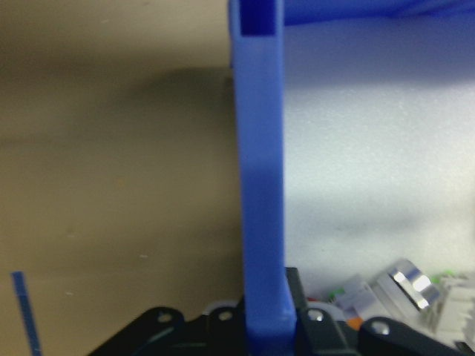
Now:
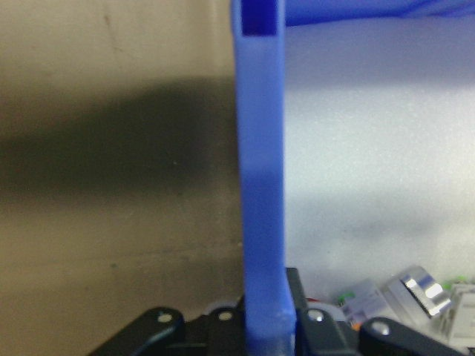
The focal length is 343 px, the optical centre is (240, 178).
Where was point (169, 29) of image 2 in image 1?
out of view
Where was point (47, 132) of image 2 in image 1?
out of view
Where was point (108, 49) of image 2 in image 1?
out of view
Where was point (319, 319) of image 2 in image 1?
on the gripper
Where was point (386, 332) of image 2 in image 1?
on the gripper
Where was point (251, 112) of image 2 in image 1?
moved
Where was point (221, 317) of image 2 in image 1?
on the gripper
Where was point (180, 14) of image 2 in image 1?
out of view
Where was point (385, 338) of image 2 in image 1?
on the gripper
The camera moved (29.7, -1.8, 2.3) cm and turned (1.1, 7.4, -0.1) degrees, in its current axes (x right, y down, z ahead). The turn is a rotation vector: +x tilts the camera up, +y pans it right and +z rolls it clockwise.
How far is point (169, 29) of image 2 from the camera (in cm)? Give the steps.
In image 1: out of view, so can't triangulate
Depth by eye ≈ 25.0 cm
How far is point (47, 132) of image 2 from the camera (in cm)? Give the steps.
In image 1: out of view, so can't triangulate
Depth by eye ≈ 25.2 cm
